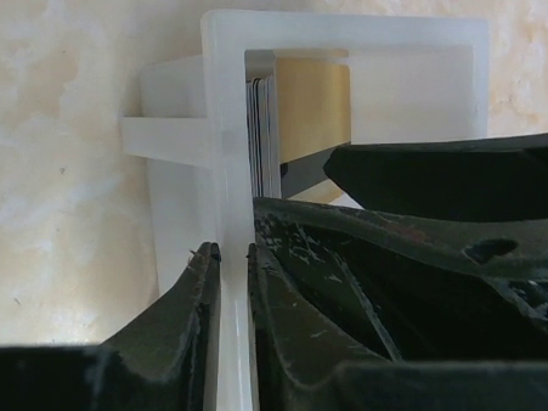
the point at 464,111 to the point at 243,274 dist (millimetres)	114
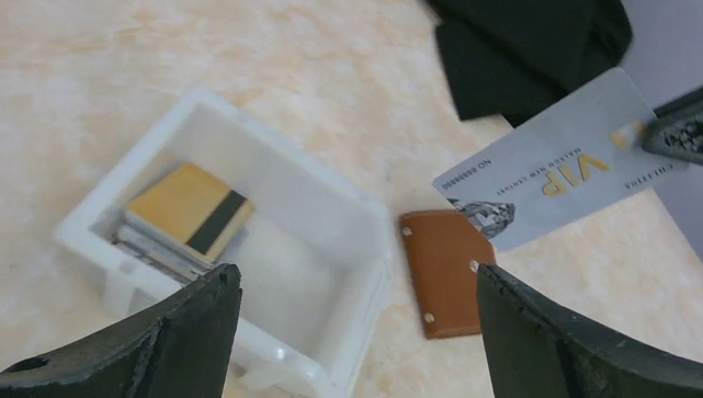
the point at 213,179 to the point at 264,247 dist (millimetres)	60
